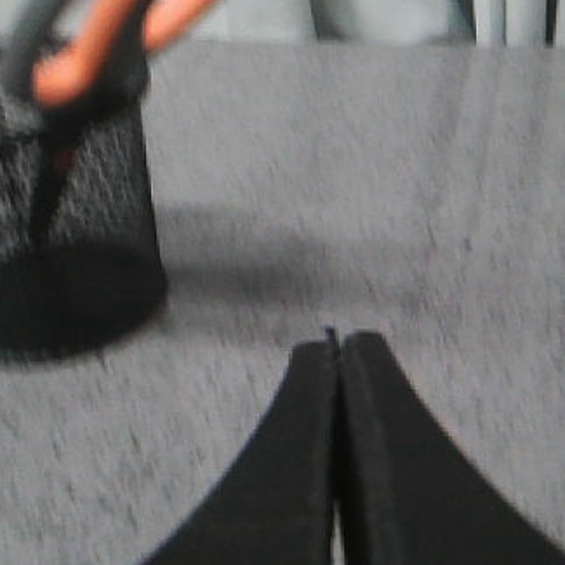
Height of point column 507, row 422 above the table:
0 inches
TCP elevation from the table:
5 inches
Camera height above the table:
8 inches
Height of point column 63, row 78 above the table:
4 inches
